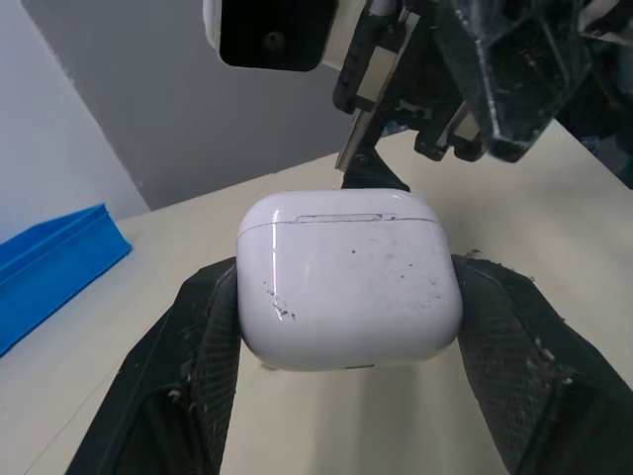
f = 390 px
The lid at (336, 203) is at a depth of 0.092 m.
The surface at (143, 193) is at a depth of 0.868 m.
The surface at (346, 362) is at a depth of 0.080 m.
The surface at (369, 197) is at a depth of 0.093 m.
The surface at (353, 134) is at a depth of 0.144 m.
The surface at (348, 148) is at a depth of 0.147 m.
